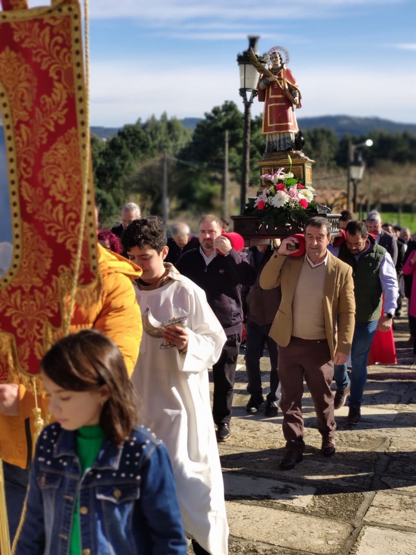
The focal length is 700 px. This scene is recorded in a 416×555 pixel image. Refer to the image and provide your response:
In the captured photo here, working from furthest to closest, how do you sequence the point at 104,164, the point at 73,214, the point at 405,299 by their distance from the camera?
the point at 104,164 > the point at 405,299 > the point at 73,214

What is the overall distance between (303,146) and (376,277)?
218 centimetres

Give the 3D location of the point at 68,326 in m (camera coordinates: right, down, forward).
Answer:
(-0.50, 0.18, 2.51)

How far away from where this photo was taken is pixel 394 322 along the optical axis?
13438mm

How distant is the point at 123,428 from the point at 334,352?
367 centimetres

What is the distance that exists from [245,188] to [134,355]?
32.4 ft

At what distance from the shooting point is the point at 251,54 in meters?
8.02

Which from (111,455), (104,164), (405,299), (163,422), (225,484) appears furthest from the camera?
(104,164)

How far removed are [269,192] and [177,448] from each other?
13.3 feet

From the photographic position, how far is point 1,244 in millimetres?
2570

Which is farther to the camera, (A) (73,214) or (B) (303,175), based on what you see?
(B) (303,175)

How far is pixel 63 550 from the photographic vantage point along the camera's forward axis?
1.97 metres

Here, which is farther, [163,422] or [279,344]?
[279,344]

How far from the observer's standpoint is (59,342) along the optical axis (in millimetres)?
1951

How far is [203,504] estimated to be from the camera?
3.53m

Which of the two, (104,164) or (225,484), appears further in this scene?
(104,164)

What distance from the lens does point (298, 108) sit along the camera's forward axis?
8148mm

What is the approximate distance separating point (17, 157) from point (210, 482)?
197 centimetres

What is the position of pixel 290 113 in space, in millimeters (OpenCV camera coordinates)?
(948, -1894, 8078)

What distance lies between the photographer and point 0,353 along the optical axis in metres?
2.64

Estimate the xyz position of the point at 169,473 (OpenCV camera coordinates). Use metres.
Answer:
(-0.11, 0.56, 2.00)

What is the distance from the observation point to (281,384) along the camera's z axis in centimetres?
558

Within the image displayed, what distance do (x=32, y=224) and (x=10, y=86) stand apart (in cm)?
49
